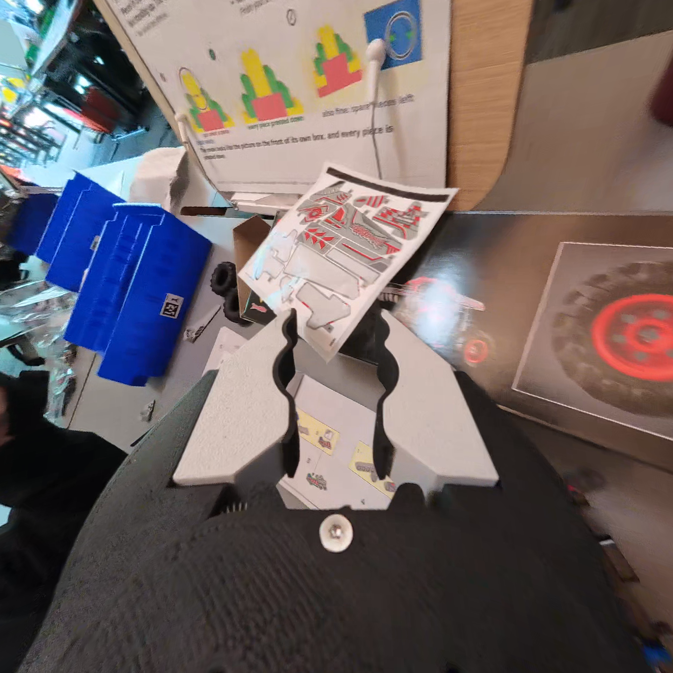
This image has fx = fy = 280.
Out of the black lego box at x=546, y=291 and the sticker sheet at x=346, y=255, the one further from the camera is the sticker sheet.
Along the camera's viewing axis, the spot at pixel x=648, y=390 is 0.098 m out.
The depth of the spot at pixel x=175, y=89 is 0.264 m.
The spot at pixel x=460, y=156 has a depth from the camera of 0.170 m.
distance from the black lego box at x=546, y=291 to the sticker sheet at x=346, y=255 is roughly 0.104 m
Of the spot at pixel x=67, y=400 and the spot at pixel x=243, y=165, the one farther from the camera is the spot at pixel x=67, y=400.
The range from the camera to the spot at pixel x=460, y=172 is 0.175 m.
